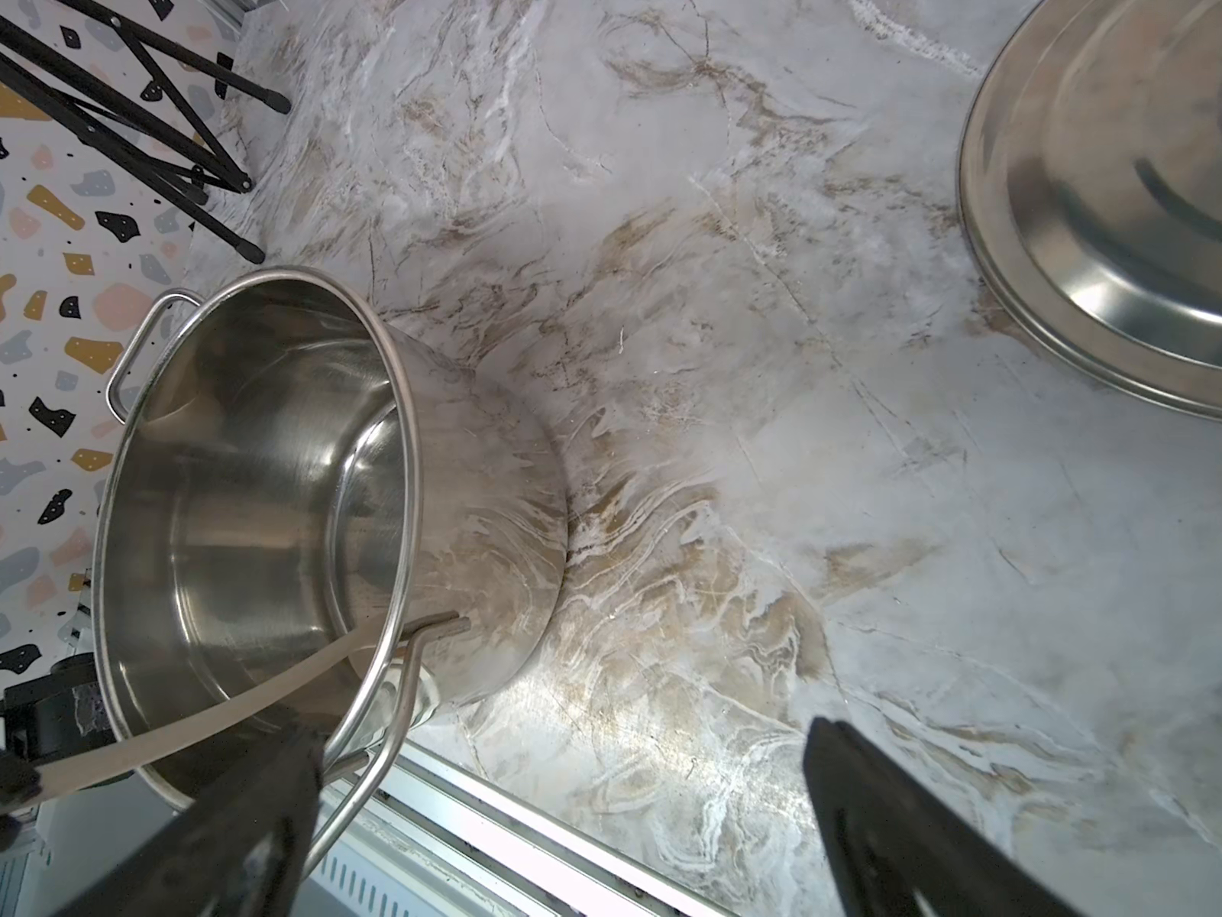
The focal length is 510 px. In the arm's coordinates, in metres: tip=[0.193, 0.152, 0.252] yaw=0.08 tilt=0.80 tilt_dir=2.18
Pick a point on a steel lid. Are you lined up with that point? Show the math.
Steel lid: at (1138, 163)
Spot straight below the gripper: (757, 629)
Error right in the picture ≈ 0.192 m
Error up in the picture ≈ 0.212 m
Picture right, in the arm's axes = (cos(yaw), sin(yaw)) = (cos(0.08), sin(0.08)) = (0.997, 0.080)
Picture up, in the arm's axes = (-sin(yaw), cos(yaw)) = (-0.080, 0.997)
Move = error right × picture right + error up × picture up = 0.192 × (0.997, 0.080) + 0.212 × (-0.080, 0.997) = (0.174, 0.227) m
Target = tip + move = (0.193, 0.152) + (0.174, 0.227) = (0.367, 0.379) m
Length of the move = √(0.174² + 0.227²) = 0.286 m
Lined up (within 0.02 m)? 0.286 ≥ 0.02, so no
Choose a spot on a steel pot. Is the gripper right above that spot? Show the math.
Steel pot: at (333, 482)
Spot straight below the gripper: (757, 629)
Error right in the picture ≈ -0.333 m
Error up in the picture ≈ 0.097 m
Picture right, in the arm's axes = (cos(yaw), sin(yaw)) = (cos(0.08), sin(0.08)) = (0.997, 0.080)
Picture up, in the arm's axes = (-sin(yaw), cos(yaw)) = (-0.080, 0.997)
Move = error right × picture right + error up × picture up = -0.333 × (0.997, 0.080) + 0.097 × (-0.080, 0.997) = (-0.340, 0.070) m
Target = tip + move = (0.193, 0.152) + (-0.340, 0.070) = (-0.147, 0.222) m
Length of the move = √((-0.340)² + 0.070²) = 0.347 m
Lined up (within 0.02 m)? 0.347 ≥ 0.02, so no
